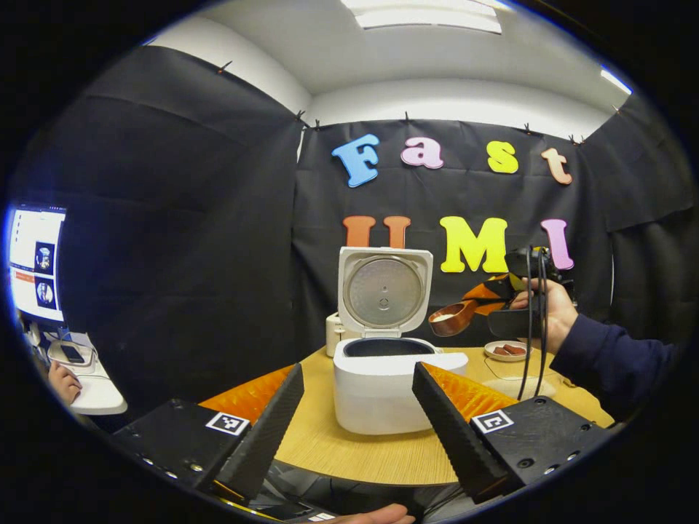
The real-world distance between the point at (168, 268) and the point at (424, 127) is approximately 140.1 cm.
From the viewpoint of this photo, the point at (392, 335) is 55.4 cm away.
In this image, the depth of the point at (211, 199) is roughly 71.9 cm.
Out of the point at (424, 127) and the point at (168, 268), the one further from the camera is the point at (424, 127).
